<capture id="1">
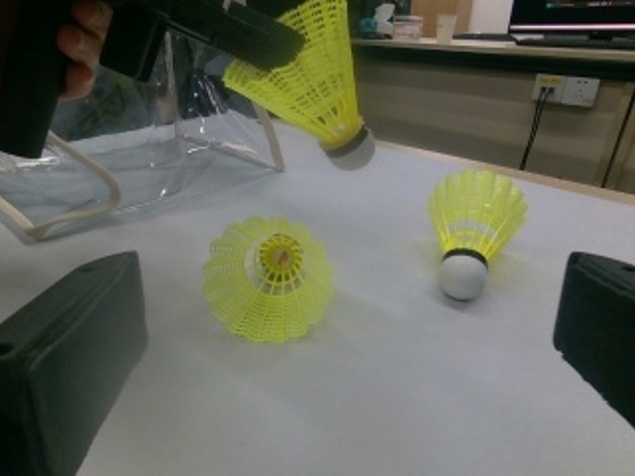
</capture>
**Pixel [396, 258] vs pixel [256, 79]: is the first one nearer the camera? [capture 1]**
No

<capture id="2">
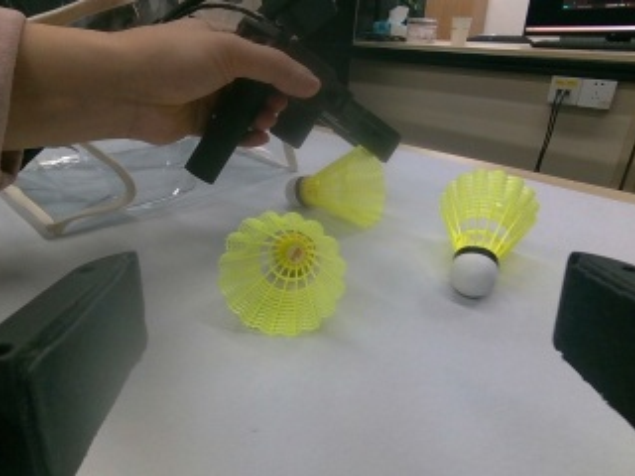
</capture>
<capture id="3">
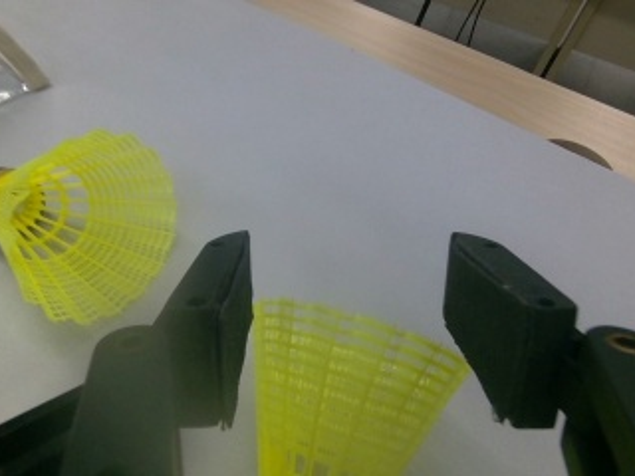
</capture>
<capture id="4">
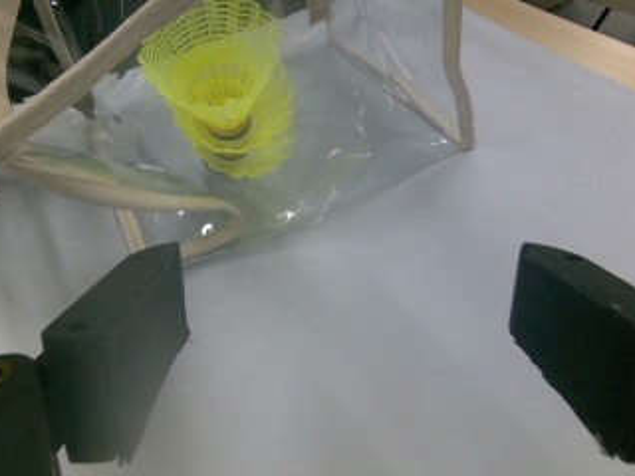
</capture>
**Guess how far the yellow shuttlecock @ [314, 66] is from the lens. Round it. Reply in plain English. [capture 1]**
The yellow shuttlecock @ [314, 66] has a depth from the camera of 21 cm.

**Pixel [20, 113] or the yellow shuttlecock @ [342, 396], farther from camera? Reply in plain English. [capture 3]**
Of the two, pixel [20, 113] and the yellow shuttlecock @ [342, 396], the farther is pixel [20, 113].

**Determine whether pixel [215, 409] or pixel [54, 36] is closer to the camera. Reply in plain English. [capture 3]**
Of the two, pixel [215, 409] and pixel [54, 36], the one nearest the camera is pixel [215, 409].

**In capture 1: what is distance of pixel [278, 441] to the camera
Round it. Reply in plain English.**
From the lens, pixel [278, 441] is about 17 cm away.

